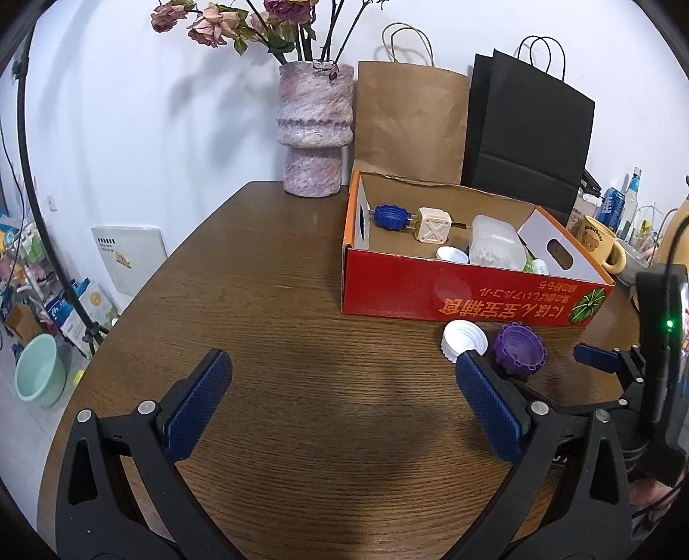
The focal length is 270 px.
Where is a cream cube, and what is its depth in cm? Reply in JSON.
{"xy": [434, 222], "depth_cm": 32.8}
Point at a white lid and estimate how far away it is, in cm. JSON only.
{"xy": [463, 337], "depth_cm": 19.9}
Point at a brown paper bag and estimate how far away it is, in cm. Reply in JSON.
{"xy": [410, 107], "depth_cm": 38.0}
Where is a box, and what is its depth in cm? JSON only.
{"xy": [393, 275], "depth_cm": 20.0}
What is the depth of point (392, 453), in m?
0.138
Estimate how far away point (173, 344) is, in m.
0.189
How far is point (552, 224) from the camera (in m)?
0.318
